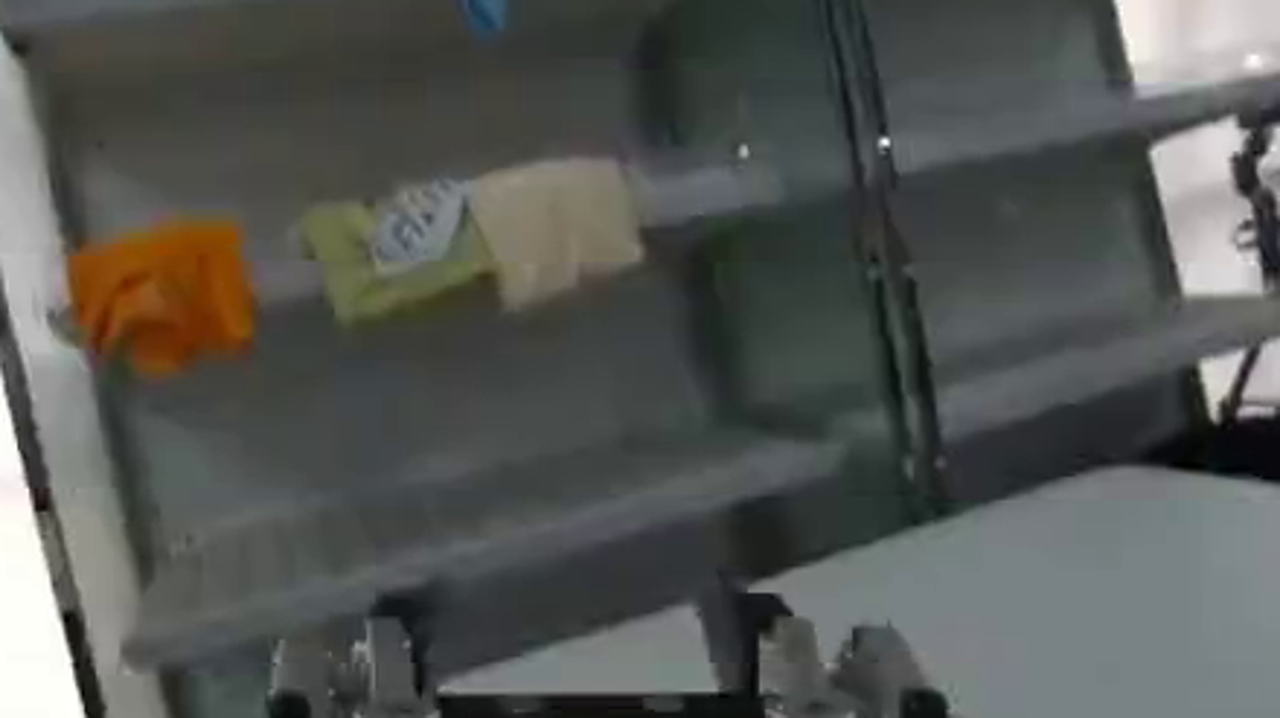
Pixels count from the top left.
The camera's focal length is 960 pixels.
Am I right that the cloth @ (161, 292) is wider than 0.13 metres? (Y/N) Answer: Y
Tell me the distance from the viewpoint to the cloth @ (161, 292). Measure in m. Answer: 1.016 metres
